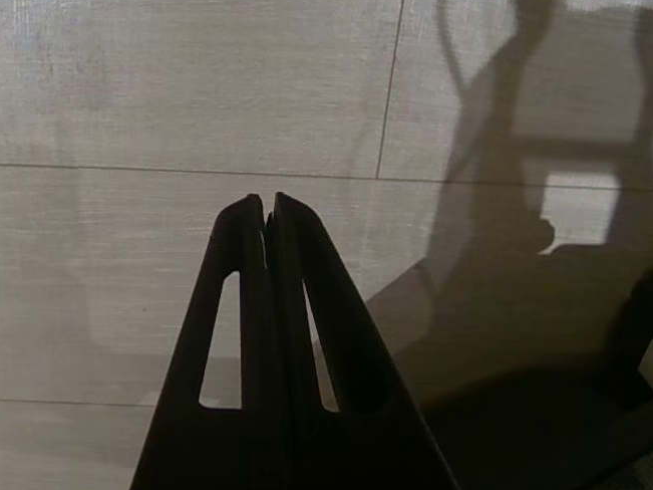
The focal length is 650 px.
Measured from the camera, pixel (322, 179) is 44.9 cm away.
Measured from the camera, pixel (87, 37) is 38.6 cm away.
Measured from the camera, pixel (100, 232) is 44.0 cm away.
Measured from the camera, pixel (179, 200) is 43.9 cm away.
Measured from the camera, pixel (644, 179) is 48.6 cm away.
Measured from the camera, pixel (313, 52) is 41.4 cm away.
